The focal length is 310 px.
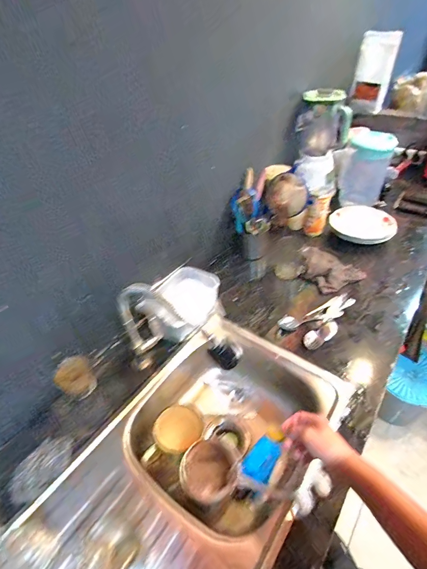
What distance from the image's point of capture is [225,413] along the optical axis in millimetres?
771

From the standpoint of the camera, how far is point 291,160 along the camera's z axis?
50.71 inches

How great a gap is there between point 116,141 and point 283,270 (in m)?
0.641

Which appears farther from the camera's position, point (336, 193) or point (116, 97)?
point (336, 193)

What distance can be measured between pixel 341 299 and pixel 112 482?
0.716 meters

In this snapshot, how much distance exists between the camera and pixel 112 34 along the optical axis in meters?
0.816

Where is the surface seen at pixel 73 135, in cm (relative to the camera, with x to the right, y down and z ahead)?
(-36.5, -38.9, 80.8)

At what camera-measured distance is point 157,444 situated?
657mm

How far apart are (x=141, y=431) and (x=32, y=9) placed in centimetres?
102.7

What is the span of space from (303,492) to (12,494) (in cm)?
51.8

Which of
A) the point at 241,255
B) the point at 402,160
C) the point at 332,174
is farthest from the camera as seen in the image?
the point at 402,160

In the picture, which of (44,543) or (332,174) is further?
(332,174)

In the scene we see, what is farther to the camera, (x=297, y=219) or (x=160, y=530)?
(x=297, y=219)

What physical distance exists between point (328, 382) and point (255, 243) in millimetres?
532

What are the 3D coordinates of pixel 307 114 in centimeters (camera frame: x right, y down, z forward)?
(34.6, -62.2, 113.3)

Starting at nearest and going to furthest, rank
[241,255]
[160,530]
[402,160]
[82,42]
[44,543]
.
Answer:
[44,543]
[160,530]
[82,42]
[241,255]
[402,160]

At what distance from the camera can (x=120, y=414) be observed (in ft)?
2.228

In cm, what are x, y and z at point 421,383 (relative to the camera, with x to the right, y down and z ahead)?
(90.8, 43.3, 134.9)

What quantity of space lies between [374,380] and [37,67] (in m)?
1.109

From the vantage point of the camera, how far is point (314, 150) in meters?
1.204

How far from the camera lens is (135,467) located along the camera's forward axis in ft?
1.962

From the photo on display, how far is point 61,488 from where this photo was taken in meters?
0.576

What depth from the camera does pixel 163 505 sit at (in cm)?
55.7
